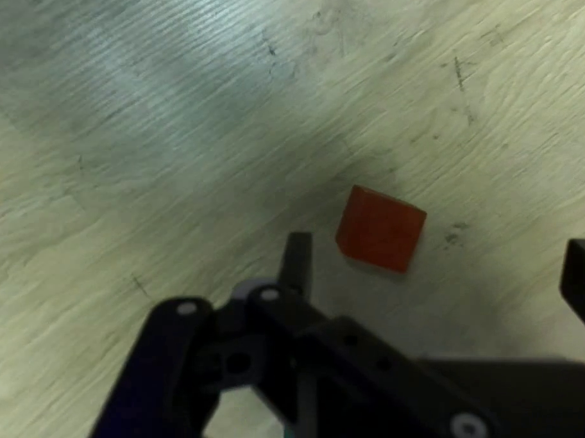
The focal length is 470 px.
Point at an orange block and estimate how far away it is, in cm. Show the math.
Pixel: (381, 229)
Edges: (340, 219), (416, 246)
Span in the image = √((416 - 340)² + (246 - 219)²) = 81 px
True span ≈ 5.3 cm
Distance from the camera = focal length × true span / span in the image = 470 × 5.3 / 81 = 30.8 cm
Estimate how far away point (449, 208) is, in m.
0.317
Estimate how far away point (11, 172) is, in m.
0.262
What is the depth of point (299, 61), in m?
0.285
